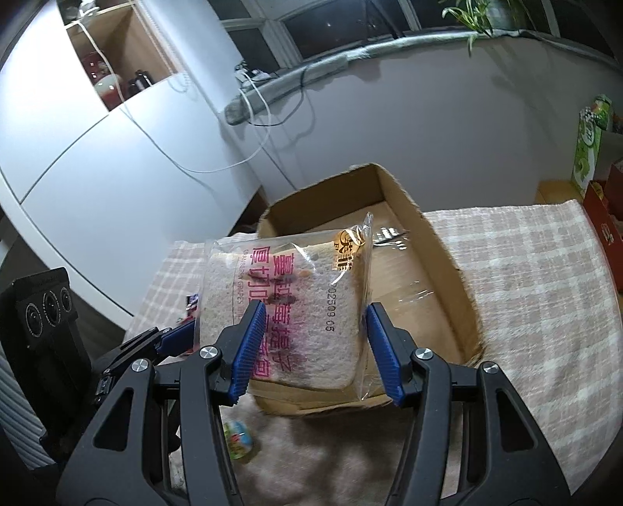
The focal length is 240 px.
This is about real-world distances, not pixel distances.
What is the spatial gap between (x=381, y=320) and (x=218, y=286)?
98 millimetres

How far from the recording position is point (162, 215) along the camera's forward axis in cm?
52.3

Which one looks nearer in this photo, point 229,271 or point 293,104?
point 229,271

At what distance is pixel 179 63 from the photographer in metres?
0.50

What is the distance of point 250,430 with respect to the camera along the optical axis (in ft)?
0.60

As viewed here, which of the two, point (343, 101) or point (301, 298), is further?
point (343, 101)

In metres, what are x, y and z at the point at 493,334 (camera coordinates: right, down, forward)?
(0.157, 0.077, 0.154)

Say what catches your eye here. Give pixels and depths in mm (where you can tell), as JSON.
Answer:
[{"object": "beige-and-white checked cloth", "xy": [545, 273]}, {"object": "bagged bread", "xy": [288, 311], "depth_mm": 122}]

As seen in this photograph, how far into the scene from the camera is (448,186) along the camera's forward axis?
2.025 feet

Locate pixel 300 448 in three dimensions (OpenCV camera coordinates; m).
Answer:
(-0.011, 0.180, 0.156)

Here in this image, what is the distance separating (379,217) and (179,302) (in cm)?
36.3

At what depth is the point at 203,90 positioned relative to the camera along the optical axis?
1.944 feet

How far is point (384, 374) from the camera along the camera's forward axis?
0.08 meters

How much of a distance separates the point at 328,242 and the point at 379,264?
0.460ft

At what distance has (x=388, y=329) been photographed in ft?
0.31

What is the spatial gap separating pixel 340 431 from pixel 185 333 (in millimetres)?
148

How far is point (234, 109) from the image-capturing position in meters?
0.62

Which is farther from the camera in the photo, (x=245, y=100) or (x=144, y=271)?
(x=245, y=100)
